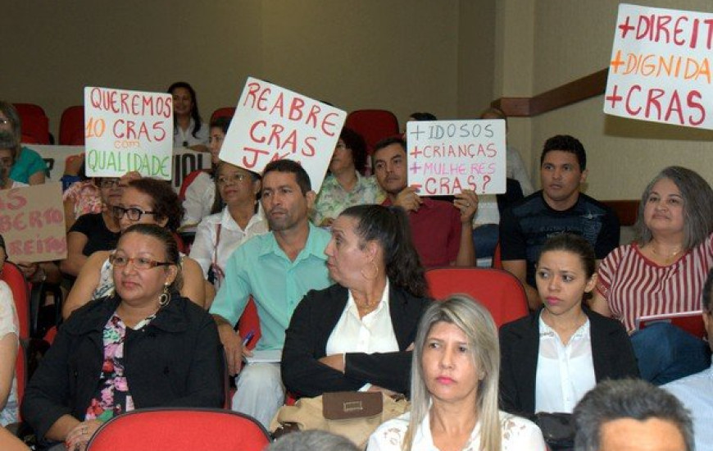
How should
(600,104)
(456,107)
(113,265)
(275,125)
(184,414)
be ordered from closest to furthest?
(184,414)
(113,265)
(275,125)
(600,104)
(456,107)

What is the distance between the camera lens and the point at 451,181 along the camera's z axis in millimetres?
5047

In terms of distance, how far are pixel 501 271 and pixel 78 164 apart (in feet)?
11.0

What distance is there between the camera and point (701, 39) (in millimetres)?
3971

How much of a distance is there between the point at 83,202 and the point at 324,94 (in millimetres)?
4876

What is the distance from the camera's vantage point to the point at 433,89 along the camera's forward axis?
10320 mm

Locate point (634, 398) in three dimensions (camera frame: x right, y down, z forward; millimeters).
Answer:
(549, 340, 2033)

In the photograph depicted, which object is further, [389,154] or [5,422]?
[389,154]

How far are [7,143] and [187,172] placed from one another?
2189mm

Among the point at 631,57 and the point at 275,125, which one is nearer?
the point at 631,57

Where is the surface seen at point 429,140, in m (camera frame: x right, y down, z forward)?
(0.36, -0.42, 5.07)

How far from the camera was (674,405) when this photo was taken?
2.03 m

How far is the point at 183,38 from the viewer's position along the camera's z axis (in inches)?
415

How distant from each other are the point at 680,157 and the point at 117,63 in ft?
22.7

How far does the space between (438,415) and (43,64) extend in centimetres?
868

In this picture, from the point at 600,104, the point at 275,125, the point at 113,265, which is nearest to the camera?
the point at 113,265

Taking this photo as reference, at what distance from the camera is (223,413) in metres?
2.70

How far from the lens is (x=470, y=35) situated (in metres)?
9.63

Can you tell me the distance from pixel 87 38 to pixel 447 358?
8.63 m

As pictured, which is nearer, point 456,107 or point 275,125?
point 275,125

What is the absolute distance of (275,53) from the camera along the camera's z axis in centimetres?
1043

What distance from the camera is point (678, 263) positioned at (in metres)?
4.05

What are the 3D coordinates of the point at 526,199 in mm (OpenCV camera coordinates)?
(841, -128, 5102)
